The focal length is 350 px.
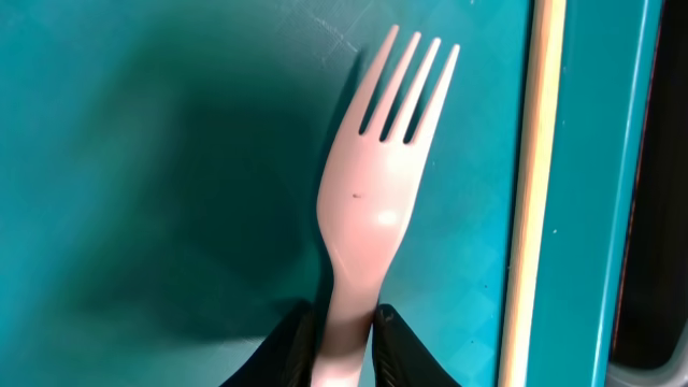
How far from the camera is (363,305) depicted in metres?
0.087

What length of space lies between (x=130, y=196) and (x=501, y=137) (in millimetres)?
95

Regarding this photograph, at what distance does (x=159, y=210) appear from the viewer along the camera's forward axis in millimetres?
83

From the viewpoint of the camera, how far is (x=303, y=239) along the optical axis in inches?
3.54

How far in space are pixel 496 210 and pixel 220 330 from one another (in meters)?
0.083

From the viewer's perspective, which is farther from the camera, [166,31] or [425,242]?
[425,242]

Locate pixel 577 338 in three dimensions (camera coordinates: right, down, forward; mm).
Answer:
(70, 43, 103)

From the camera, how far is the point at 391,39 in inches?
3.10

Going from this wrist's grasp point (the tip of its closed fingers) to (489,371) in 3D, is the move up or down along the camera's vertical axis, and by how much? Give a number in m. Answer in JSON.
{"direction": "down", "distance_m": 0.024}

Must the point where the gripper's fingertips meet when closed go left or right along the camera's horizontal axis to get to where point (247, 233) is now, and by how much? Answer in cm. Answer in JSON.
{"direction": "left", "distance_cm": 2.3}

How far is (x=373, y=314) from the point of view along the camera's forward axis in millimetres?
90

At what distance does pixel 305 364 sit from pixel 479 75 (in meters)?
0.084

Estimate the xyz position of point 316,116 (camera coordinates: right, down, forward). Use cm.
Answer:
(-0.7, -1.9, 8.4)

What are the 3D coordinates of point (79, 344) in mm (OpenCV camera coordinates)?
(-67, 38, 88)

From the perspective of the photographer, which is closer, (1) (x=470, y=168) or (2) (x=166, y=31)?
(2) (x=166, y=31)

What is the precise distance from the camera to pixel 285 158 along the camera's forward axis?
85 millimetres

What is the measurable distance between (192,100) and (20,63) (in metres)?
0.034

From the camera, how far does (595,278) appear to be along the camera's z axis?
98 mm

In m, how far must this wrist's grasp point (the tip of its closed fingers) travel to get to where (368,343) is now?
0.010

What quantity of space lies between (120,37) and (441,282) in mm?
100

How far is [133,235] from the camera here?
0.083m

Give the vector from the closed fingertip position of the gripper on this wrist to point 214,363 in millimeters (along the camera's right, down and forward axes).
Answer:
(-35, 13, 0)

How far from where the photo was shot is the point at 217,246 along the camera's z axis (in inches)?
3.44

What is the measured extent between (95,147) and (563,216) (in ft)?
0.391
